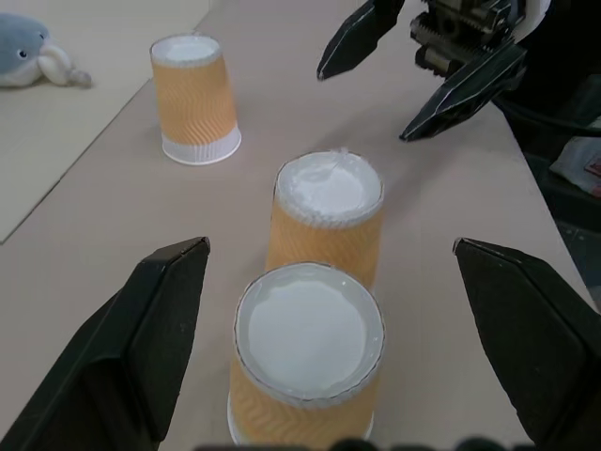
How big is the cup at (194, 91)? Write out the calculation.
Actual size ≈ 10.5 cm
Edge pixels: (187, 34), (204, 163)
Size in pixels = √((204 - 187)² + (163 - 34)²) = 130 px
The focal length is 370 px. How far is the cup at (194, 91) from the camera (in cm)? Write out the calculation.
Distance from the camera = focal length × actual size / size in pixels = 370 × 10.5 / 130 = 29.9 cm
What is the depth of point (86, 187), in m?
0.294
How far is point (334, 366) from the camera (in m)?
0.117
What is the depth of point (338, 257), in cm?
17.6
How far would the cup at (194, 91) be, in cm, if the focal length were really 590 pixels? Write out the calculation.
Distance from the camera = focal length × actual size / size in pixels = 590 × 10.5 / 130 = 47.7 cm
